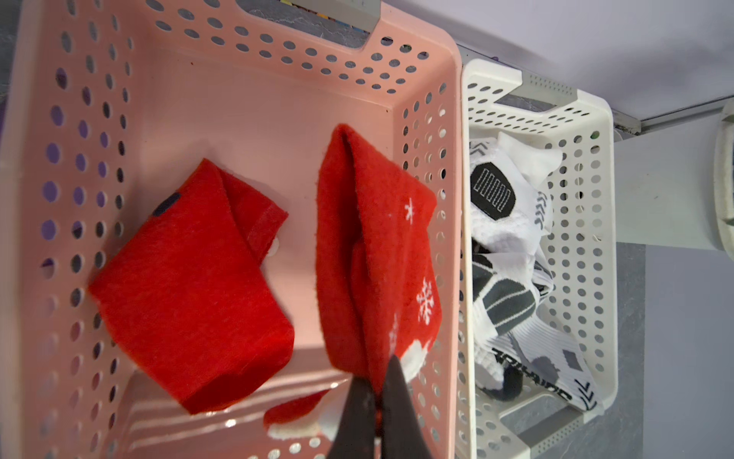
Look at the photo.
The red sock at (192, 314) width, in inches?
About 5.1in.
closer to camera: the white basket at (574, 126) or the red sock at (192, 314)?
The red sock sits closer.
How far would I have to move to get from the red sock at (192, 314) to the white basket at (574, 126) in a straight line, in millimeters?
395mm
